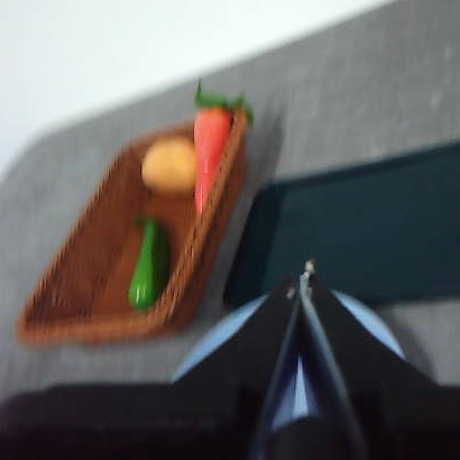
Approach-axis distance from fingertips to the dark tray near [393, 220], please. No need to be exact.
around 0.28 m

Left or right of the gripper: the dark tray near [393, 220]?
right

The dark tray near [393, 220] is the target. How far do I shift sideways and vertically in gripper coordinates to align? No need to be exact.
0.08 m right, then 0.11 m down

